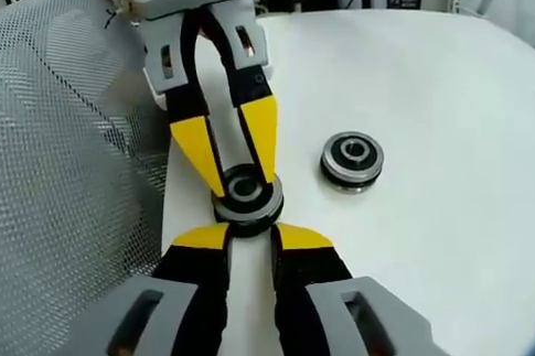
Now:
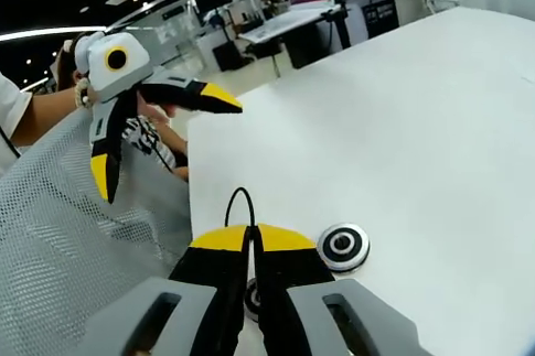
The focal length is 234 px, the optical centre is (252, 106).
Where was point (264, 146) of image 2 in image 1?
[272, 58]
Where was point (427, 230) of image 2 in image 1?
[440, 170]
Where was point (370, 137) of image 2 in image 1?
[384, 74]
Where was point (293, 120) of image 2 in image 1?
[307, 45]
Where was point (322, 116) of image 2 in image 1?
[337, 47]
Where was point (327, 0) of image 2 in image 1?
out of view
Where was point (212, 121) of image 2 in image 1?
hidden
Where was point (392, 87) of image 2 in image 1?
[409, 46]
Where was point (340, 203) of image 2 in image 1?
[349, 119]
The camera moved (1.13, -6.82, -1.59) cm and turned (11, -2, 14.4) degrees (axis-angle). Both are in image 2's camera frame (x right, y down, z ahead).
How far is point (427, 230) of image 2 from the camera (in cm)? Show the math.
In image 1: (440, 170)
Lens distortion: too large to triangulate
Depth by eye ≈ 13.1 cm
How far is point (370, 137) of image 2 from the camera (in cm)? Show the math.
In image 1: (384, 74)
Lens distortion: too large to triangulate
Depth by eye ≈ 25.9 cm
